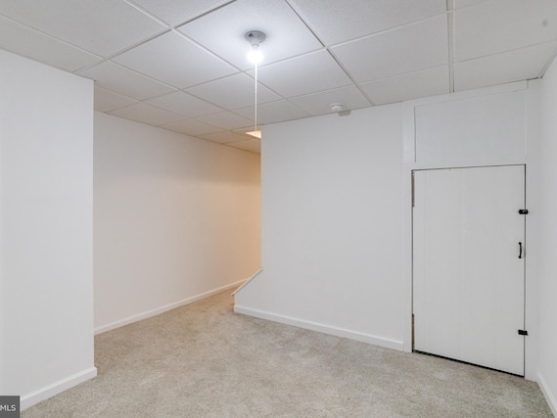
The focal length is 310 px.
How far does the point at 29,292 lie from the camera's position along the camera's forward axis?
2075 mm

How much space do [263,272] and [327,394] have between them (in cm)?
181

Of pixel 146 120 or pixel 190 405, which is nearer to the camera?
pixel 190 405

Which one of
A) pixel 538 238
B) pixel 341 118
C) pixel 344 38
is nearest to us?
pixel 344 38

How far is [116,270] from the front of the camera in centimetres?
350

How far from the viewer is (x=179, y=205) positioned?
426 cm

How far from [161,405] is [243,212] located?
3.59 m

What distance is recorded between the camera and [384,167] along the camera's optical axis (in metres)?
3.19

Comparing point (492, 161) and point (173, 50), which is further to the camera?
point (492, 161)

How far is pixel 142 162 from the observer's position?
12.3ft

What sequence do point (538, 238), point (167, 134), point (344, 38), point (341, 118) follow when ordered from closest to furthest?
point (344, 38), point (538, 238), point (341, 118), point (167, 134)

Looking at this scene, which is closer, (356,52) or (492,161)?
(356,52)

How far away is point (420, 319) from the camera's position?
3.00 m

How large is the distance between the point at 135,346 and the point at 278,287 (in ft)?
5.47

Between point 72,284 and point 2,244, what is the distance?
0.56 meters

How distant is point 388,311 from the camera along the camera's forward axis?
3162 mm

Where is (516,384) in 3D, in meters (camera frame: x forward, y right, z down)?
(2.48, 1.82, 1.35)

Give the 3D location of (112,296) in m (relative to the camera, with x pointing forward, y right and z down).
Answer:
(3.45, -1.89, 0.99)

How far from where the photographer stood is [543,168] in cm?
246

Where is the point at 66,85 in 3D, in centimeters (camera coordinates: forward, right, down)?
(227, -160, -93)

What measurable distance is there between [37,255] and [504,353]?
3.69 metres

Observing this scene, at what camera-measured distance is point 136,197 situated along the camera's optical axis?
3.71 meters

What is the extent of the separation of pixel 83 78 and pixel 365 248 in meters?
2.96
